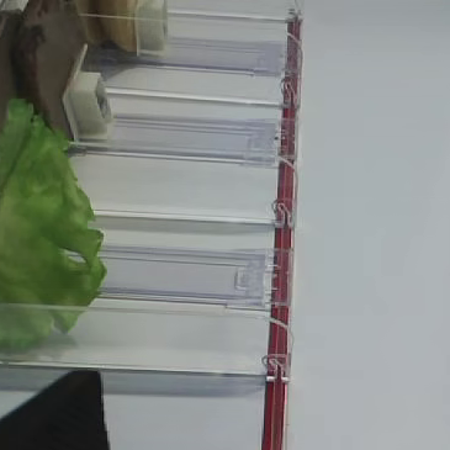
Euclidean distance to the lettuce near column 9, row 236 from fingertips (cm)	21.5
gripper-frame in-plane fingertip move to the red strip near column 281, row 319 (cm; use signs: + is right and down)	-0.2, 7.8
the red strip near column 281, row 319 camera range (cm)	33.5
